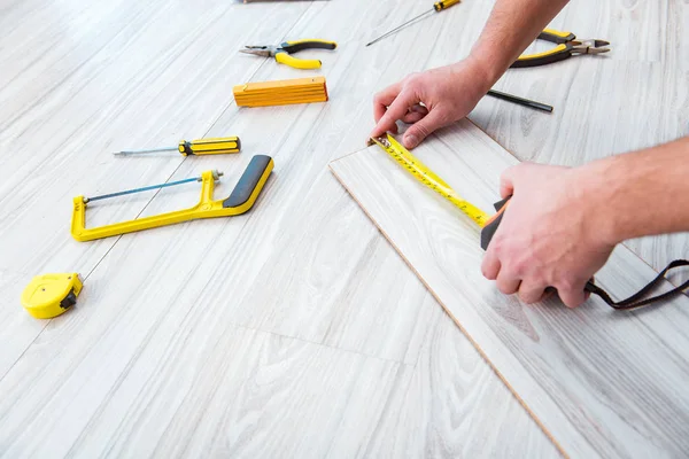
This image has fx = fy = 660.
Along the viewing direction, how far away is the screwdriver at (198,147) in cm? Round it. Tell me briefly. Estimated at 96 centimetres.
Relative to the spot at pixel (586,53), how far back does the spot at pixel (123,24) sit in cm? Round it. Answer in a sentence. It's 28 centimetres farther away.
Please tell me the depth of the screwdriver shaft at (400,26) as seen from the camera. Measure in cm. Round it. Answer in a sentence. The camera is 117 centimetres from the screwdriver shaft at (400,26).
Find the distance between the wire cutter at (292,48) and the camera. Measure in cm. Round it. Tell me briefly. About 114 centimetres from the camera.
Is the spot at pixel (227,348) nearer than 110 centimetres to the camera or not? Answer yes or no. yes
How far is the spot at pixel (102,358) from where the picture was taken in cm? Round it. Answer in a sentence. Its depth is about 76 centimetres.
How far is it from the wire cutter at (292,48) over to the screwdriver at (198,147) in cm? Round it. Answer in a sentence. The distance is about 29 centimetres.
